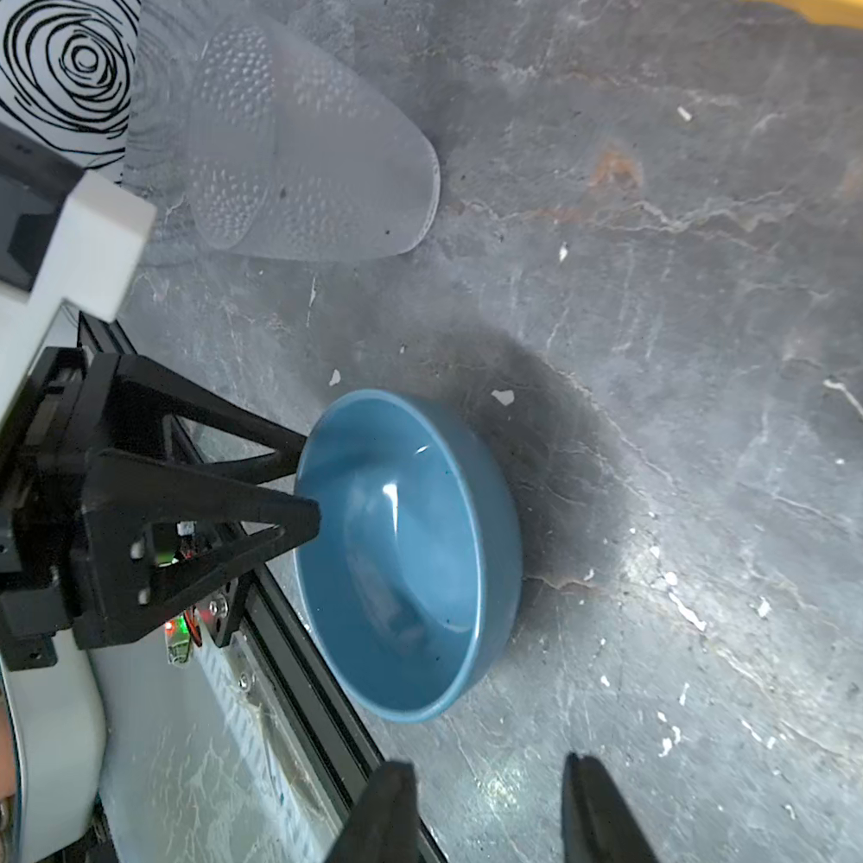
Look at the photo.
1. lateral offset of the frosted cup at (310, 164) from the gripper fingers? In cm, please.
left 5.4 cm
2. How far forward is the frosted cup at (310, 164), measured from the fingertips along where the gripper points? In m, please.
0.148 m
